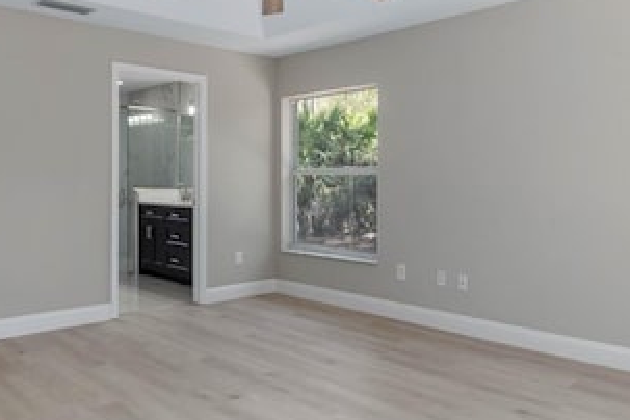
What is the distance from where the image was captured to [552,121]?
12.9 feet

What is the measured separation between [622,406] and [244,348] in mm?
2294

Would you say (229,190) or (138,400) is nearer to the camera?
(138,400)

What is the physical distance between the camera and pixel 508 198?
13.8ft

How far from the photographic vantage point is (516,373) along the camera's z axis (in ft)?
11.8

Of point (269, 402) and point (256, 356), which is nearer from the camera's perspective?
point (269, 402)

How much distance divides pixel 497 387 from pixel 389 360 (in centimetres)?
74

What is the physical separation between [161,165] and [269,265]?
100 inches

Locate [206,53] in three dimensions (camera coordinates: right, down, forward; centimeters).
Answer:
(-95, -140, 549)

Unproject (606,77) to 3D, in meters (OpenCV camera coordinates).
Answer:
(1.76, -0.80, 3.65)

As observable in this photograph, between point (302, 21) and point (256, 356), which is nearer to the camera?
point (256, 356)

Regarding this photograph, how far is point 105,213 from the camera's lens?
4.90 m

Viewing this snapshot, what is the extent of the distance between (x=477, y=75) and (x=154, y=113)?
4.58 metres

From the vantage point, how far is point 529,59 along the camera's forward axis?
13.2 feet

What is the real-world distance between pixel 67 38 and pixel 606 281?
412cm

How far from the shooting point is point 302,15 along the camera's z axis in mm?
4750

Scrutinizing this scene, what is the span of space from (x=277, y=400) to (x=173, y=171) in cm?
506

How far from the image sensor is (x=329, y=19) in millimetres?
4634

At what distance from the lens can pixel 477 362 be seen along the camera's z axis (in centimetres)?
380

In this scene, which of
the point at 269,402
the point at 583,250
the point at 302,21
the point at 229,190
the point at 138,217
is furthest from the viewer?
the point at 138,217

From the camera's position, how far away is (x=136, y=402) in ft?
10.5

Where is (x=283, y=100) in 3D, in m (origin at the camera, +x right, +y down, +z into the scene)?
(-0.29, -1.06, 5.98)

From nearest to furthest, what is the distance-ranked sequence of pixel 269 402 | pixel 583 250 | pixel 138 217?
pixel 269 402, pixel 583 250, pixel 138 217
